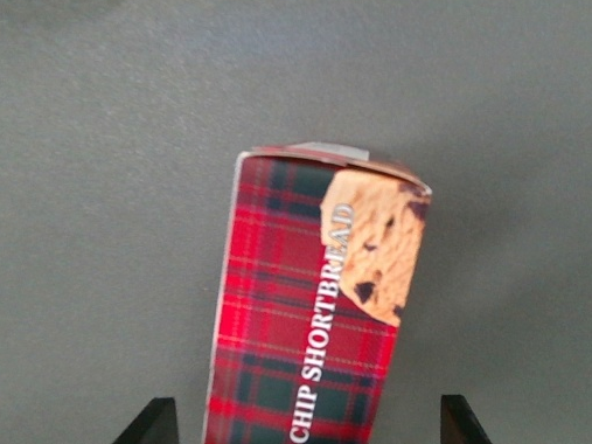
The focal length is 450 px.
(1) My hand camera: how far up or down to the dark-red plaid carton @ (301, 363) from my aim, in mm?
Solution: 32 up
